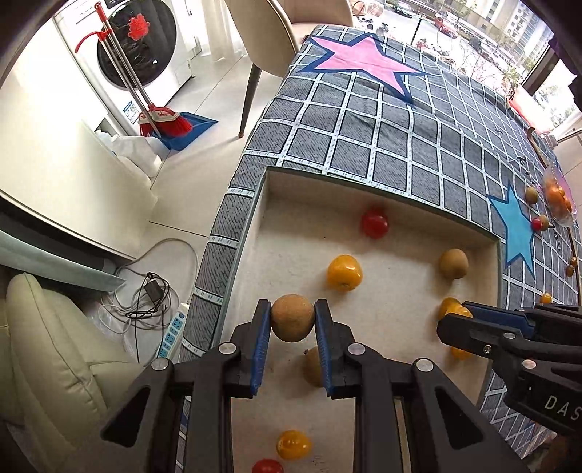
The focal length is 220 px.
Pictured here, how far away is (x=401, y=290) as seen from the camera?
15.6 centimetres

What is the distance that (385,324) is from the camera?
0.487 feet

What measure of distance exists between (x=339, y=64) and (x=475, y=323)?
33.4 centimetres

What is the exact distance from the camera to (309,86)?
0.210 meters

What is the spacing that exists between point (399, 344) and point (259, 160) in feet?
0.623

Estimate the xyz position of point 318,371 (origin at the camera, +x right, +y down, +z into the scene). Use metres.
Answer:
(0.015, 0.073, 0.117)

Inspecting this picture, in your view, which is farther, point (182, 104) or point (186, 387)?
point (182, 104)

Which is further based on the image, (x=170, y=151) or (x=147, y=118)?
(x=170, y=151)

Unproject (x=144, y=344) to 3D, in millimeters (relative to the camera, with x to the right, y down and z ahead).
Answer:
(-536, 350, 627)

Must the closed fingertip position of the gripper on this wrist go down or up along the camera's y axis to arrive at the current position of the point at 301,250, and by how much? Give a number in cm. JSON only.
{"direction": "up", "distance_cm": 3.3}

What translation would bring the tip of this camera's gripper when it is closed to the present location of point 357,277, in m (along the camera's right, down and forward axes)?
(0.042, -0.016, 0.009)

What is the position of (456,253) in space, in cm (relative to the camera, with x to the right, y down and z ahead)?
(12.9, 0.4, 14.3)

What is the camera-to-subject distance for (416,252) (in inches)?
6.46

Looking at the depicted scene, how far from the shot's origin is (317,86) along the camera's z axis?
0.211m

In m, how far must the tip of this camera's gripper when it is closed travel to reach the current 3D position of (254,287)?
0.036

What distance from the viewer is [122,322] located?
641mm

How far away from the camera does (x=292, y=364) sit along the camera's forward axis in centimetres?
14.0

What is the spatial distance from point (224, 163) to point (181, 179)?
19.0 cm

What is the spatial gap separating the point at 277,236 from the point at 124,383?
18.33 inches

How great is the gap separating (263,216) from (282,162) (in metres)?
0.054

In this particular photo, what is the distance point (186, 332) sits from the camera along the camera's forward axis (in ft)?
0.502

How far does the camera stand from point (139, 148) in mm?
653

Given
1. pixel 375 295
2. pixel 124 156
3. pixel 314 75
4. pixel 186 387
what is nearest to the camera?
pixel 186 387

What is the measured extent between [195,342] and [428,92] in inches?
16.72

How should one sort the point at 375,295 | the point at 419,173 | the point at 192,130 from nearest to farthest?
the point at 375,295
the point at 419,173
the point at 192,130

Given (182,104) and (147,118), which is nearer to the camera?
(147,118)

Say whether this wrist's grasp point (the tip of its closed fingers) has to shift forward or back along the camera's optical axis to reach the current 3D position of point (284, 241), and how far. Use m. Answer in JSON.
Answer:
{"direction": "forward", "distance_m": 0.033}
